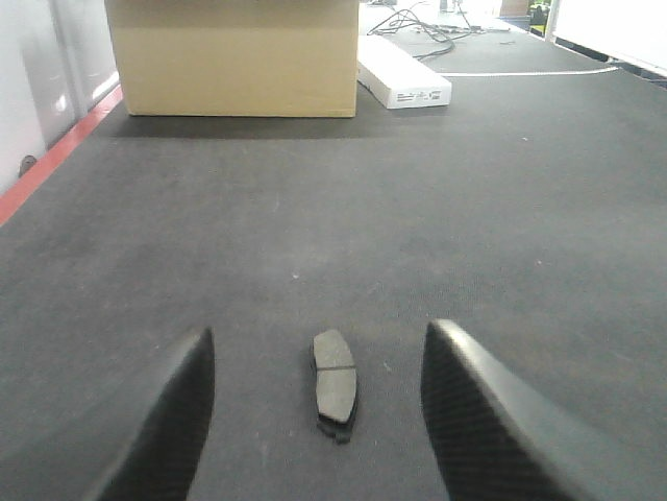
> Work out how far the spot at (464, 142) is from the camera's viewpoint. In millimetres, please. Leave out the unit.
925
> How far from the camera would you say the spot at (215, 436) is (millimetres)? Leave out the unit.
385
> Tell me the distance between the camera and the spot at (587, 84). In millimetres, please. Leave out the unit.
1260
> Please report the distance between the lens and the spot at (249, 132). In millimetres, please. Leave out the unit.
970
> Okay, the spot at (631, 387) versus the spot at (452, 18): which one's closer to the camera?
spot at (631, 387)
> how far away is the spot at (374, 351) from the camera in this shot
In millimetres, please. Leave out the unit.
462
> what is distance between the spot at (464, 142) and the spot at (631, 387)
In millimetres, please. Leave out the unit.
573
